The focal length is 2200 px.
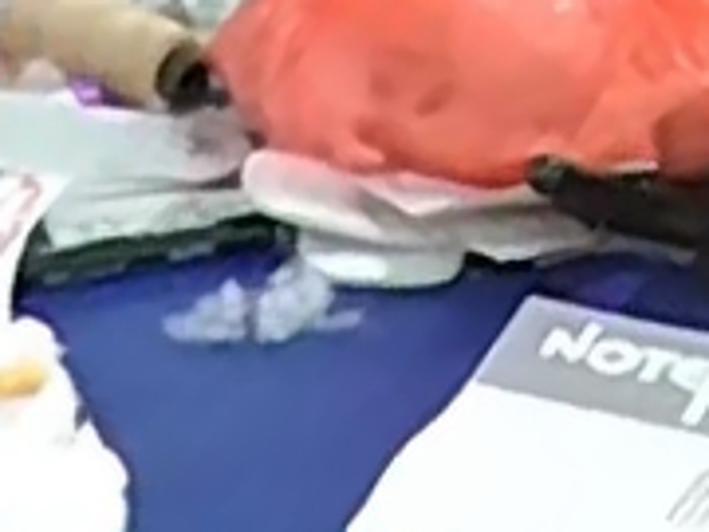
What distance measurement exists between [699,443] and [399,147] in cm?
22.2

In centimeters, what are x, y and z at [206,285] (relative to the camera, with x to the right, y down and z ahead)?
(-5.2, 0.7, 78.0)

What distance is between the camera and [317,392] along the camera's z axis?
72.3cm

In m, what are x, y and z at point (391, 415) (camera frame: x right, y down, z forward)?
(0.012, 0.048, 0.700)

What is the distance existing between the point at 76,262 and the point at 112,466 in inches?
8.27

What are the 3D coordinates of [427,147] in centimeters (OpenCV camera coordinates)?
(2.8, -4.5, 84.1)

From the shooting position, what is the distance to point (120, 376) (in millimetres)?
728

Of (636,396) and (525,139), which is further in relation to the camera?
(525,139)

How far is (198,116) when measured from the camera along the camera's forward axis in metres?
0.933

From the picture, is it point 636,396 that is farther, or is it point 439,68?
point 439,68

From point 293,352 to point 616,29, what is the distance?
0.178m

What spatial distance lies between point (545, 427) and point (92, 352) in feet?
0.523

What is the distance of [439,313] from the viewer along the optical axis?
2.516ft

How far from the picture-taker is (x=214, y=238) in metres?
0.820

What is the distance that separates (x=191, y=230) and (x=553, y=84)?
147mm

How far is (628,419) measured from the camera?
685mm

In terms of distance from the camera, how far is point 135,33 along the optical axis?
94.8 cm

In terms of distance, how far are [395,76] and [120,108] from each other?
156 millimetres

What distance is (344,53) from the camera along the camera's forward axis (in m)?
0.829

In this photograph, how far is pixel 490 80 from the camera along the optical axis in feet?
2.636
